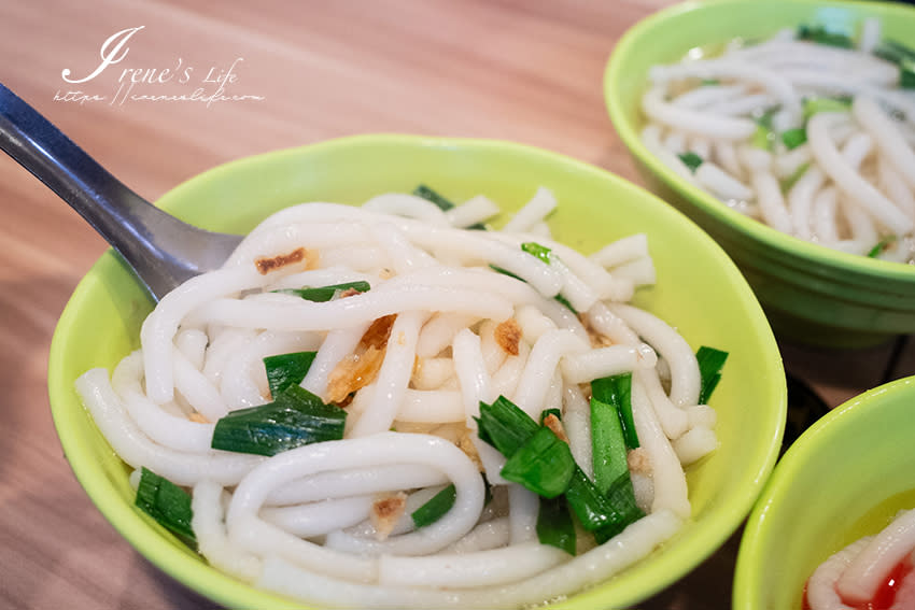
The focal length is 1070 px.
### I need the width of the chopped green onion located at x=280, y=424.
Roughly 0.010 meters

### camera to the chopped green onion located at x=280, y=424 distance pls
Roughly 0.199 meters

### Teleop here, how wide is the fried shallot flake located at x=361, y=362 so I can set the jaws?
Roughly 0.007 meters

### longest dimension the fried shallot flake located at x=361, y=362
Roughly 0.022 meters

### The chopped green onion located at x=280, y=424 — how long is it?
Roughly 0.025 meters

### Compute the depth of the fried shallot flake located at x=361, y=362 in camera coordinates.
Roughly 0.216 meters

